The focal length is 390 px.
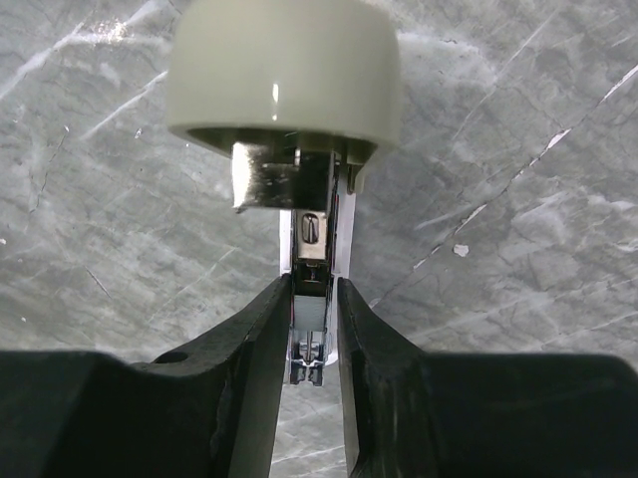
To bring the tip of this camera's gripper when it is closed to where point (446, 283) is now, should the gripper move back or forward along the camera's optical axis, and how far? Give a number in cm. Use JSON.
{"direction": "forward", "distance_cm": 2.8}

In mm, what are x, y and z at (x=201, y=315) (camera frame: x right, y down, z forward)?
(-61, 38, 192)

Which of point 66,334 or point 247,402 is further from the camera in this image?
point 66,334

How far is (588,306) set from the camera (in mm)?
178

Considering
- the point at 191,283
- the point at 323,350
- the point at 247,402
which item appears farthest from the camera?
the point at 191,283

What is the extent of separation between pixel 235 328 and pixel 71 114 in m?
0.123

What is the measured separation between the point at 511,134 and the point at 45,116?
0.603 ft

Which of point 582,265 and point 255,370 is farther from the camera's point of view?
point 582,265

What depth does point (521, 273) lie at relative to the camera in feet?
0.568

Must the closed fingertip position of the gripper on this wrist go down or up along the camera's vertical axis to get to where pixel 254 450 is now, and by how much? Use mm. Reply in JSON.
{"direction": "down", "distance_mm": 30}

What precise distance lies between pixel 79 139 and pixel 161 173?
35mm

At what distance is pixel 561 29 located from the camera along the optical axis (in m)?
0.134

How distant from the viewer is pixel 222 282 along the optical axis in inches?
7.22

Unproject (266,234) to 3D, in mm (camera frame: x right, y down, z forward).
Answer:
(-26, -1, 172)

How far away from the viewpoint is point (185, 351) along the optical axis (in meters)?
0.079

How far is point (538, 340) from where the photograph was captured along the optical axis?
0.614ft

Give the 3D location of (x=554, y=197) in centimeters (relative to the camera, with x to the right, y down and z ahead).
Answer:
(9.3, -1.6, 15.9)

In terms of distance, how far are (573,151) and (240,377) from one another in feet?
0.487

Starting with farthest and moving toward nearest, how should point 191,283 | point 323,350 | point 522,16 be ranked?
point 191,283, point 323,350, point 522,16

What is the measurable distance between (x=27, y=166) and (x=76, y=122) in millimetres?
32

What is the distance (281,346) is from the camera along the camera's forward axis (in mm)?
131

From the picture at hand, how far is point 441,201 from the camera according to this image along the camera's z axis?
162 mm

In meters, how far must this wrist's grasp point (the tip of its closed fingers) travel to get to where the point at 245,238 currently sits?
0.043

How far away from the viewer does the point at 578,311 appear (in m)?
0.180

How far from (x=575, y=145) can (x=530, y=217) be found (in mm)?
32

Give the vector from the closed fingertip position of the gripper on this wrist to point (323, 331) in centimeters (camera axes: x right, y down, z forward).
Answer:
(0.4, 1.9, 0.8)

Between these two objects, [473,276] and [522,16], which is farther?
[473,276]
